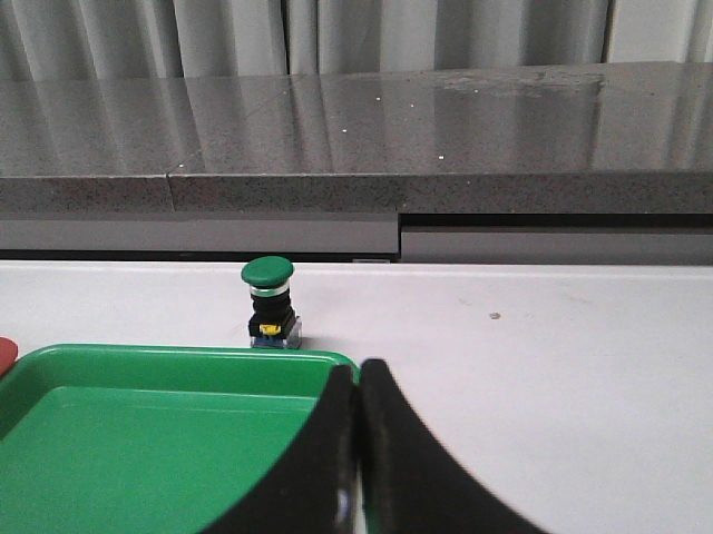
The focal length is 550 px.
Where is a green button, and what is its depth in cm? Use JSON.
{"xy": [269, 272], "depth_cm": 39.4}
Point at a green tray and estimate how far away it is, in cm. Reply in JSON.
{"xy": [125, 438], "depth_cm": 35.7}
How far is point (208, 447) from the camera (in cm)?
34.7
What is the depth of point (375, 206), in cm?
52.6
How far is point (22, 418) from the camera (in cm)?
37.7
